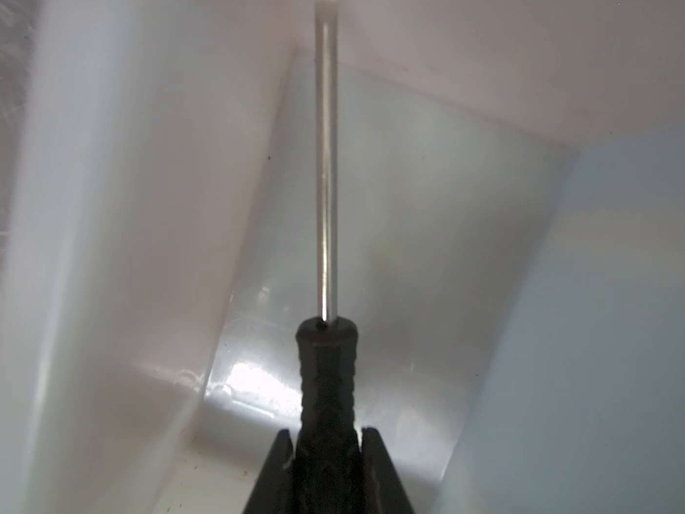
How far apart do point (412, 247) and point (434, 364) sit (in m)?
0.044

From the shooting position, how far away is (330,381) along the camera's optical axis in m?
0.085

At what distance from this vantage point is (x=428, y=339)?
0.127m

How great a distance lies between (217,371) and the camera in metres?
0.129

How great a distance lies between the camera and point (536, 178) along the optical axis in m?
0.116

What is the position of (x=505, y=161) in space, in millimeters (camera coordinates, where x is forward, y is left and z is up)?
(115, -56, 31)

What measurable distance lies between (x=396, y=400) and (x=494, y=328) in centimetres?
4.6

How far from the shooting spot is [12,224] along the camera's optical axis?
12.1 centimetres

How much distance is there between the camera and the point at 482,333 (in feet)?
0.416

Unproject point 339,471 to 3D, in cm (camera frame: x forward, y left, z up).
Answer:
(8.2, 0.1, -5.0)

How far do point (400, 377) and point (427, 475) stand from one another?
42 millimetres

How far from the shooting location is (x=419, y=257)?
0.401 ft

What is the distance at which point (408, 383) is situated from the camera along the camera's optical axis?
0.130 metres

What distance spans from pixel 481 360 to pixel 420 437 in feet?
0.125
